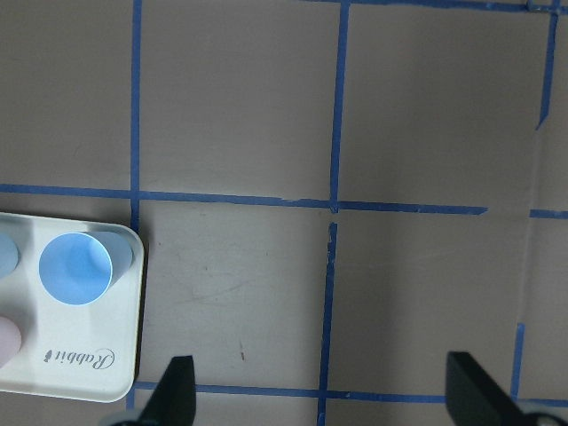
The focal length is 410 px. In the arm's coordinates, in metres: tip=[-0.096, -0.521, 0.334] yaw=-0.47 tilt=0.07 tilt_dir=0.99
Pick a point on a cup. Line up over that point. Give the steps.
Cup: at (82, 264)
Spot straight below the gripper: (297, 249)
Error right in the image ≈ -0.251 m
Error up in the image ≈ -0.009 m
Image right, in the arm's axes = (cos(yaw), sin(yaw)) = (cos(-0.47), sin(-0.47)) = (0.892, -0.453)
Image up, in the arm's axes = (-sin(yaw), cos(yaw)) = (0.453, 0.892)
Move = error right * image right + error up * image up = -0.251 * (0.892, -0.453) + (-0.009) * (0.453, 0.892) = (-0.228, 0.106) m
Goal = tip + move = (-0.096, -0.521) + (-0.228, 0.106) = (-0.324, -0.415) m
Length of the move = sqrt((-0.228)^2 + 0.106^2) = 0.251 m
Lined up before moving (within 0.02 m)? 0.251 >= 0.02, so no
